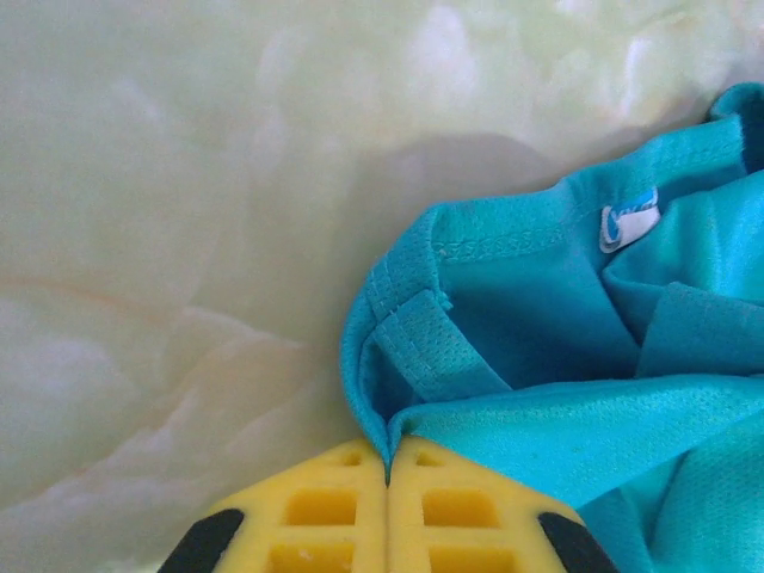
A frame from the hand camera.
Give me the range from the camera to the small label. Answer in inches.
approx. 4.9 in
What's the actual width across the small label? Answer in inches.
approx. 0.4 in
